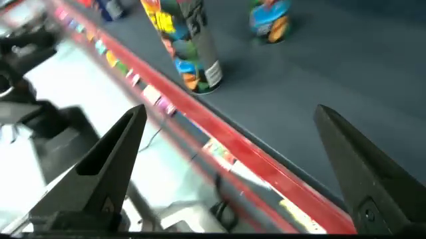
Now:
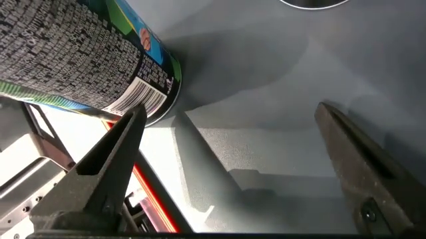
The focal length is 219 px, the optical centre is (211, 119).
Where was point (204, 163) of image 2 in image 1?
[239, 98]
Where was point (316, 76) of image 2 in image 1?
[279, 64]
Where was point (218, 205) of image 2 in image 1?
[248, 110]
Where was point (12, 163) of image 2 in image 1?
hidden
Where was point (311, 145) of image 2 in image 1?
[281, 84]
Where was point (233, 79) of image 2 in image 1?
[247, 70]
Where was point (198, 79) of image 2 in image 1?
[232, 72]
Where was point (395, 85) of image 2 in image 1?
[307, 63]
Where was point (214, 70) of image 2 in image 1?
[239, 68]
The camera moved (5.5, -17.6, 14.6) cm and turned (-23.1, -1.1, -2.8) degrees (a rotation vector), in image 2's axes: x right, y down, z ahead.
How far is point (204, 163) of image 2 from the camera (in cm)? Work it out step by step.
Same point in image 1: (239, 98)
Lens distortion: small
With the camera's turn undone = (239, 98) rotated by (23.1, 1.1, 2.8) degrees = (251, 1)
Disparity in y = 1 - 163 = -162 px
Pixels from centre = 1 - 119 = -118 px
Depth = (focal length · move down - pixels from centre · move ahead) / disparity = (219 · (-17.6) - (-118) · 14.6) / (-162) = (-3854.4 - (-1722.8)) / (-162) = -2131.6 / (-162) = 13.2 cm
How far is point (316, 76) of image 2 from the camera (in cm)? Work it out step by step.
Same point in image 1: (279, 64)
Lens distortion: small
With the camera's turn undone = (279, 64) rotated by (23.1, 1.1, 2.8) degrees = (305, -43)
Disparity in y = -43 - 76 = -119 px
Pixels from centre = -43 - 119 = -162 px
Depth = (focal length · move down - pixels from centre · move ahead) / disparity = (219 · (-17.6) - (-162) · 14.6) / (-119) = (-3854.4 - (-2365.2)) / (-119) = -1489.2 / (-119) = 12.5 cm
